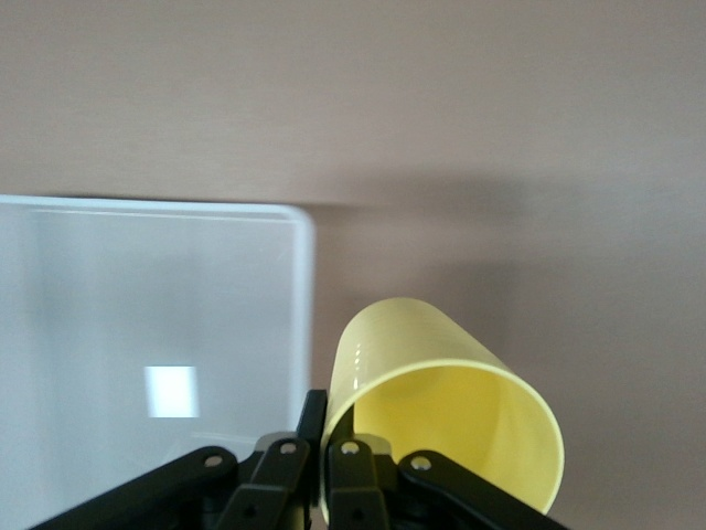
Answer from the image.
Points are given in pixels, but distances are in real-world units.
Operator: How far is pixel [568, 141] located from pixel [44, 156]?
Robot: 39.3 centimeters
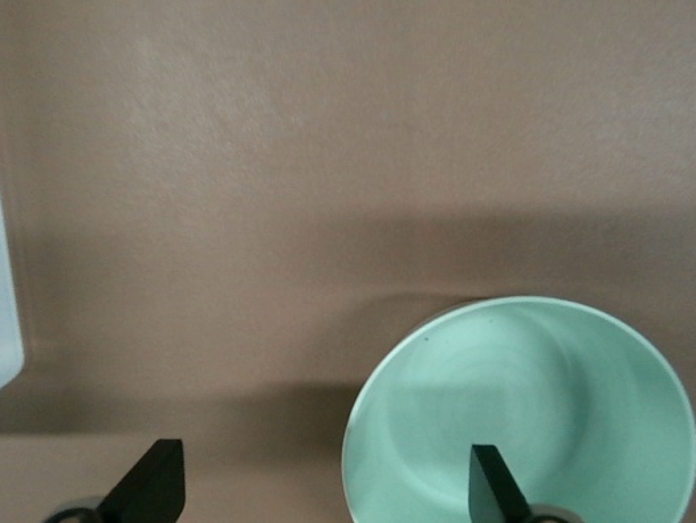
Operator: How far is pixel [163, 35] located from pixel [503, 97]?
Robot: 12.9 centimeters
